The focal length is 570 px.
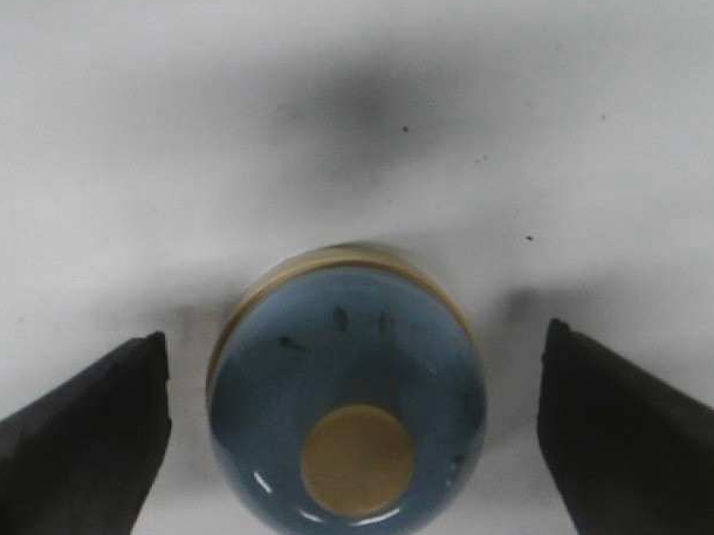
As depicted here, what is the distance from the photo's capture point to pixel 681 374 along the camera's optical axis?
0.15 meters

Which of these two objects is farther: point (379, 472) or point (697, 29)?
point (697, 29)

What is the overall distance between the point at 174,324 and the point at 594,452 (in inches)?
3.76

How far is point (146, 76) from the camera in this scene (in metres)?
0.13

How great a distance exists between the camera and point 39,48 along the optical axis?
130 millimetres

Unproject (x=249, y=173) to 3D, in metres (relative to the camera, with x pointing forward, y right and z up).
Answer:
(0.137, -0.026, 0.022)

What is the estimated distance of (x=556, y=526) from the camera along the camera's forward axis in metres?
0.15

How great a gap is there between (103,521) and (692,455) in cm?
8.1

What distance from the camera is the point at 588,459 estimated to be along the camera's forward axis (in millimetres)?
96

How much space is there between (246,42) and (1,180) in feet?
0.21

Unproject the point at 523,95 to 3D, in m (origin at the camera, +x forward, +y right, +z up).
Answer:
(0.138, 0.040, 0.042)

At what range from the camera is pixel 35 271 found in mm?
137

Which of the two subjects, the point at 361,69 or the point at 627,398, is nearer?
the point at 627,398

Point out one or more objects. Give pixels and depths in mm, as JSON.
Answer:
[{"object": "bell", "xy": [345, 395], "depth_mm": 104}]

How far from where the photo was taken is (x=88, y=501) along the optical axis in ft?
0.28

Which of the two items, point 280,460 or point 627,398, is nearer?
point 627,398

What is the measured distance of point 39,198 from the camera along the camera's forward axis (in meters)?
0.13
